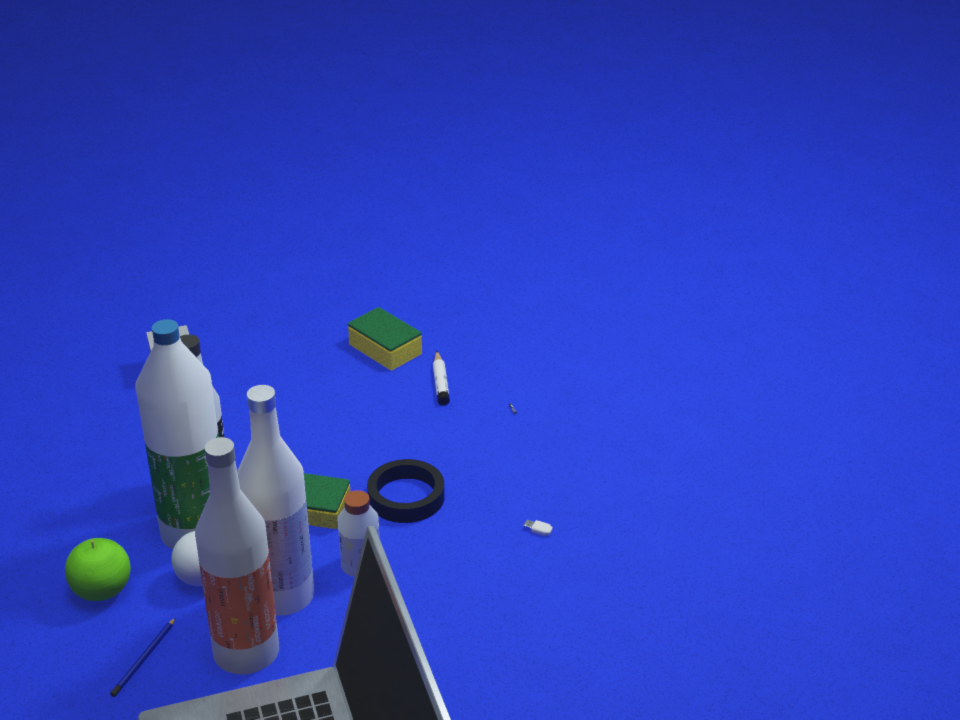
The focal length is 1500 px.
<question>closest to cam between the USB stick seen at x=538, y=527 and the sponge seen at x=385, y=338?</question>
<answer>USB stick</answer>
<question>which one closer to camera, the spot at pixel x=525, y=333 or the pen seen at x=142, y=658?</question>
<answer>pen seen at x=142, y=658</answer>
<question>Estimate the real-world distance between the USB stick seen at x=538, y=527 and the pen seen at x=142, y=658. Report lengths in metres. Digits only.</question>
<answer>0.51</answer>
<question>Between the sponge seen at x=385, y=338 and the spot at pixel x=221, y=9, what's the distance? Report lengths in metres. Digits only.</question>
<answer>1.39</answer>
